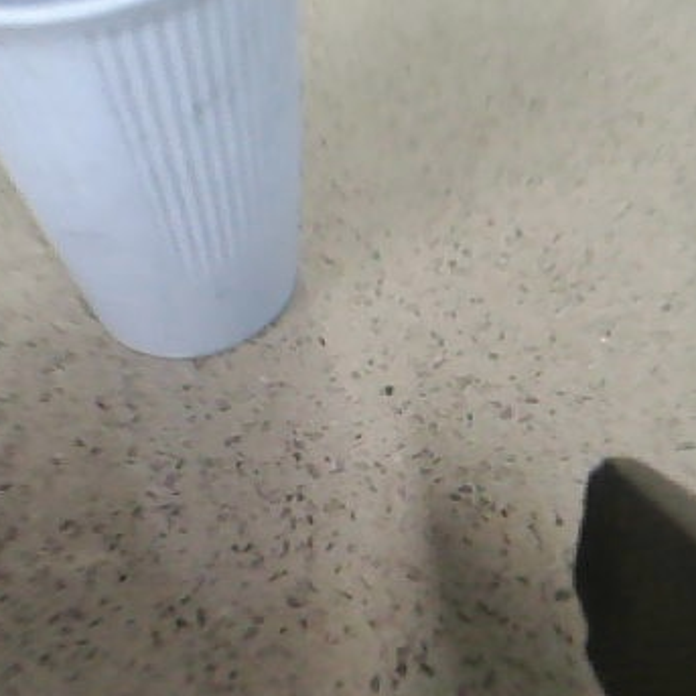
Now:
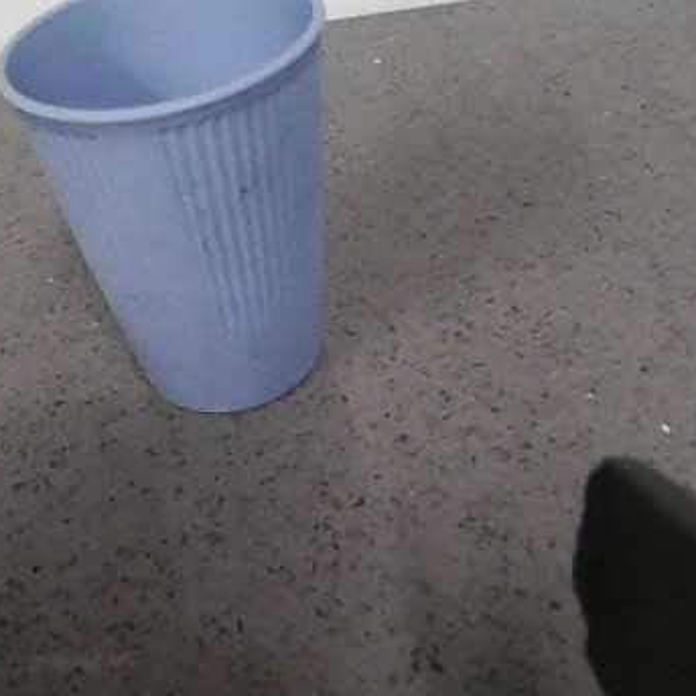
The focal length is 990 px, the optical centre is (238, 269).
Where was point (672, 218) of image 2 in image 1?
out of view
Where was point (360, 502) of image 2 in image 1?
[339, 468]
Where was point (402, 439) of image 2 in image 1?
[388, 391]
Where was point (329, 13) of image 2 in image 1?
out of view
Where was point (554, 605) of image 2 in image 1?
[561, 595]
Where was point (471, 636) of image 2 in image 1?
[466, 633]
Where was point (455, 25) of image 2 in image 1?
out of view
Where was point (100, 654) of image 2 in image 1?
[40, 650]
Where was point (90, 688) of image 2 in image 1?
[27, 693]
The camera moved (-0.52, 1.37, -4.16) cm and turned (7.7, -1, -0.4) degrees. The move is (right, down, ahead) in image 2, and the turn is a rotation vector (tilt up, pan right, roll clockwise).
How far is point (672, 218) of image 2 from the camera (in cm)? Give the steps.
Same point in image 1: out of view, so can't triangulate
Depth ~ 32.4 cm
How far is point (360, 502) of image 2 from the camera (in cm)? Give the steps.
Same point in image 1: (339, 468)
Lens distortion: small
Without the rotation = (339, 468) rotated by (-7.7, 1, 0.4) degrees = (359, 613)
Shift in y = 613 - 502 = 111 px
Pixels from centre = 613 - 269 = 344 px
Depth = (focal length * move down - pixels from centre * move ahead) / shift = (990 * 1.37 - 344 * (-4.16)) / 111 = (1356.3 - (-1431.04)) / 111 = 2787.34 / 111 = 25.1 cm
